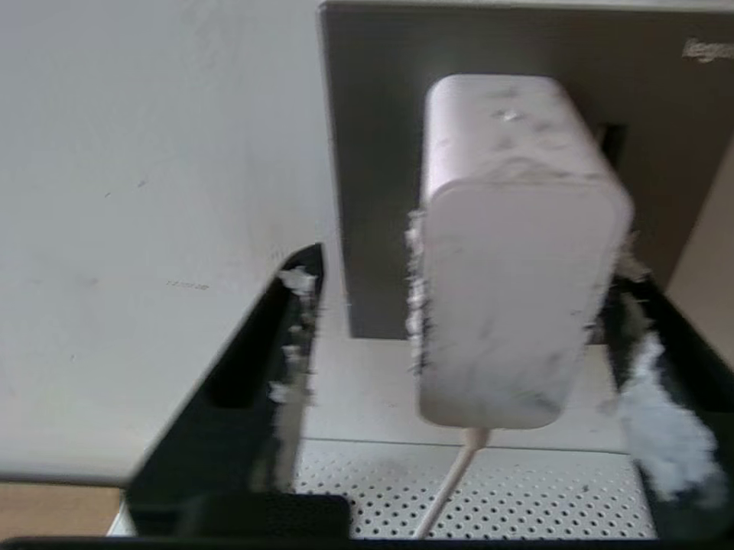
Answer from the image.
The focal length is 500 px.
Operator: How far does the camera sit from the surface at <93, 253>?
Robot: about 15.3 cm
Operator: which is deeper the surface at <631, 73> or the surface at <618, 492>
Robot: the surface at <618, 492>
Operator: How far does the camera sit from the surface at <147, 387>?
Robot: about 19.1 cm
